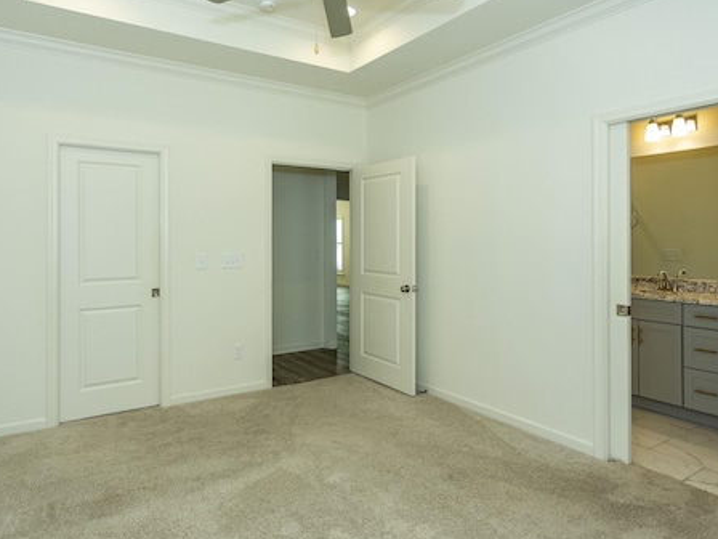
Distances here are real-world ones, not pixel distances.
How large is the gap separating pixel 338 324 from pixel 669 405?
14.1 ft

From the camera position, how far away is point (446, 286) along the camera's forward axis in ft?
13.3

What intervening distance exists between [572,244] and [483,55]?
4.96 feet

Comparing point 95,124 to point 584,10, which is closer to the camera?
point 584,10

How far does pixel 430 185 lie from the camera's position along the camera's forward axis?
416cm

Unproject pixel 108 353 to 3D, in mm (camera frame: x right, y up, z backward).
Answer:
(-1848, -615, -3724)

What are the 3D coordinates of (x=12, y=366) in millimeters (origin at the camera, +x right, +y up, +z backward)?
(-2291, -636, -3331)

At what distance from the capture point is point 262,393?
424 centimetres

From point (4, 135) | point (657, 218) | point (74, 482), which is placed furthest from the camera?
point (657, 218)

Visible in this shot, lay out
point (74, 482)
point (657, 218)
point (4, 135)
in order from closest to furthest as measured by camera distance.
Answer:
point (74, 482) → point (4, 135) → point (657, 218)

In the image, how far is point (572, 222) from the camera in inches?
123

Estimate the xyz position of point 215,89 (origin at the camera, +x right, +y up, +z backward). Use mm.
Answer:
(-1167, 1465, -4019)

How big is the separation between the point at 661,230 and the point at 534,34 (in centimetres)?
218

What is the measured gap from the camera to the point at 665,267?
4334 millimetres

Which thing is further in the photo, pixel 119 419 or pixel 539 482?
pixel 119 419

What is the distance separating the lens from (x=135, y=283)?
3.80m

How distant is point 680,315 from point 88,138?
4410 millimetres

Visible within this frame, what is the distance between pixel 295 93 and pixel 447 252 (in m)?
1.94

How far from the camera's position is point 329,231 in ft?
19.8

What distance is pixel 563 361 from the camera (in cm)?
323

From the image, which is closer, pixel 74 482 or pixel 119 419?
pixel 74 482

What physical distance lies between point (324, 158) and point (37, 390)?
9.41 feet

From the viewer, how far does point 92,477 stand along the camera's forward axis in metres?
2.77
